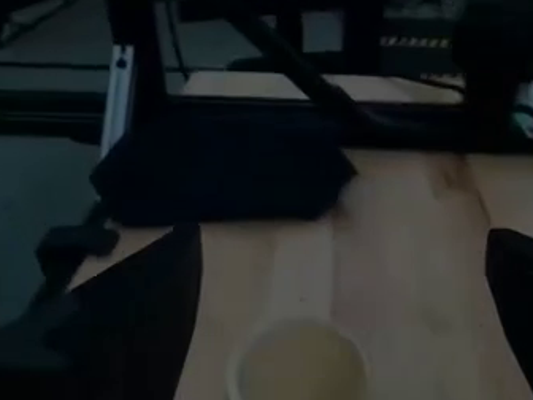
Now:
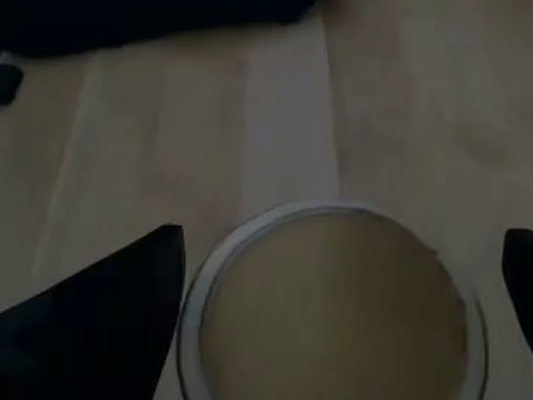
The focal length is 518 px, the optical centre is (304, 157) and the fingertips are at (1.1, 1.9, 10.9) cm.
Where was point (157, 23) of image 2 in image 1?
[217, 211]
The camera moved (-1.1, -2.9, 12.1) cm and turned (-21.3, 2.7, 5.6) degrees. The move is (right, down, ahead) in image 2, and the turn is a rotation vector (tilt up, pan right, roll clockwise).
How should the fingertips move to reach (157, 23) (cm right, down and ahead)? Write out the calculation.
In image 1: (217, 211)
Lens distortion: small
Without the rotation = (217, 211) rotated by (21.3, -2.7, -5.6) degrees = (185, 25)
Parallax in x = 185 − 157 = 28 px
Pixels from centre = 185 − 304 = -119 px
Depth = (focal length × move right − pixels from centre × move ahead) ÷ parallax = (518 × (-1.1) − (-119) × 12.1) ÷ 28 = (-569.8 − (-1439.9)) ÷ 28 = 870.1 ÷ 28 = 31.1 cm
Right of the camera = (x − centre x) × depth ÷ focal length = (157 − 304) × 31.1 ÷ 518 = -8.8 cm
Down from the camera = (y − centre y) × depth ÷ focal length = (23 − 157) × 31.1 ÷ 518 = -8.0 cm
Offset = (right, down, depth) − fingertips = (-8.8, -8.0, 31.1) − (1.1, 1.9, 10.9) = (-9.9, -9.9, 20.2) cm
Between the fingers? no
